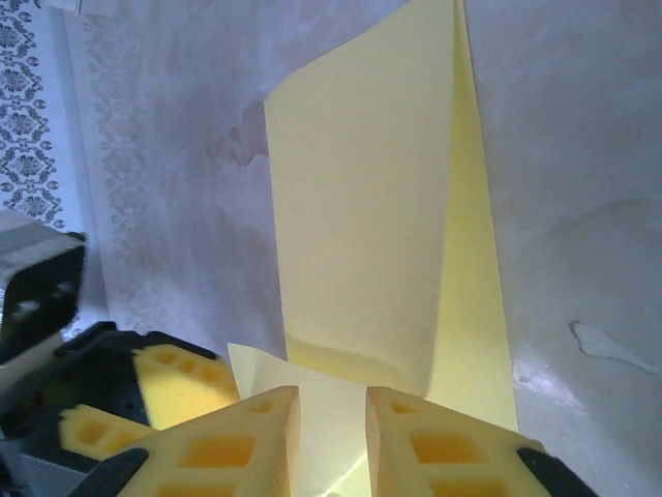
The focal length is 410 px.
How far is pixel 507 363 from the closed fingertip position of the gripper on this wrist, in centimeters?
4.6

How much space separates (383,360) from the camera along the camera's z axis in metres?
0.141

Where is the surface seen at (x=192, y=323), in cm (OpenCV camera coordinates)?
(-10.3, 5.2, 30.2)

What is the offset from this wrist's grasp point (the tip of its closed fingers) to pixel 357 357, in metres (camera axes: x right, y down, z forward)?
(0.009, 0.004, 0.059)

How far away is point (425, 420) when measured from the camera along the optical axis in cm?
7.2

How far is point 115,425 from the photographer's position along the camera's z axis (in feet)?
0.510

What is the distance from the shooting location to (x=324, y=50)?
0.463 ft

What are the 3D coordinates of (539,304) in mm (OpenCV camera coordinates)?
(49, 12, 95)

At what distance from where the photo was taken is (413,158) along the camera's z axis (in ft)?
0.387

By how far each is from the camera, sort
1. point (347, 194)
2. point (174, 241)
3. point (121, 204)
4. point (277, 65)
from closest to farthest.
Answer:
1. point (347, 194)
2. point (277, 65)
3. point (174, 241)
4. point (121, 204)

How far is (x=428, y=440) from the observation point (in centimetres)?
7.0

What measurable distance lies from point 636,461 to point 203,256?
237 mm

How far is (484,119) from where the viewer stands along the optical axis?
99 millimetres

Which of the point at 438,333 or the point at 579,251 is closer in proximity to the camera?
the point at 579,251

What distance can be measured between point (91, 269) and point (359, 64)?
2.170 ft

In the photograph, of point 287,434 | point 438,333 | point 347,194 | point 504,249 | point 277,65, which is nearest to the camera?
point 287,434

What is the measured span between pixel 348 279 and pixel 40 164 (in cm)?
64.9

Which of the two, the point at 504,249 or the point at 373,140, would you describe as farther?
the point at 373,140

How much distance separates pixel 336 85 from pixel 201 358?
0.145m

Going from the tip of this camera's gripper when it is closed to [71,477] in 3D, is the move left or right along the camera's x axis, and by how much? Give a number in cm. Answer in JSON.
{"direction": "left", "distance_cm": 8.7}

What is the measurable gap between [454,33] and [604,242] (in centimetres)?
6.2

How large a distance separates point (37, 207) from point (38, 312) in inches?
22.00

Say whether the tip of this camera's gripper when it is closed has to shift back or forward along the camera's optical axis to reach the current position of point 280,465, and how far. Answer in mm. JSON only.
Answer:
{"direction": "back", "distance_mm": 28}

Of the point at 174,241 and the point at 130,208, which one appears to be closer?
the point at 174,241

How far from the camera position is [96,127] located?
49.6 centimetres

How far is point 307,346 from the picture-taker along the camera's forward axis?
17.8cm

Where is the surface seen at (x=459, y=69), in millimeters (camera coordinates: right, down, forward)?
(32, -46, 102)
